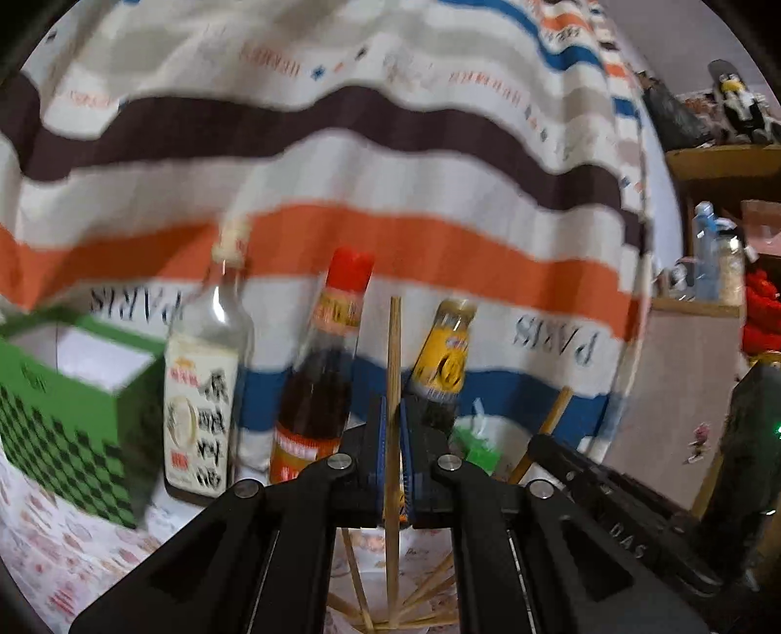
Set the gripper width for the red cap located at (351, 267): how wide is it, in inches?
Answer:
Best guess: 1.3in.
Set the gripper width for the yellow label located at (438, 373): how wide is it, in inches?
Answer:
Best guess: 1.7in.
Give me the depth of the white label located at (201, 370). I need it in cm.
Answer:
About 18.8cm from the camera.
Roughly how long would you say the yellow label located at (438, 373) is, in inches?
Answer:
Somewhere around 2.5in.
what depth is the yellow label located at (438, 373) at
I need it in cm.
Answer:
About 25.7cm.
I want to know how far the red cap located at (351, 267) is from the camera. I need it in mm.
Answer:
I'd estimate 233mm.
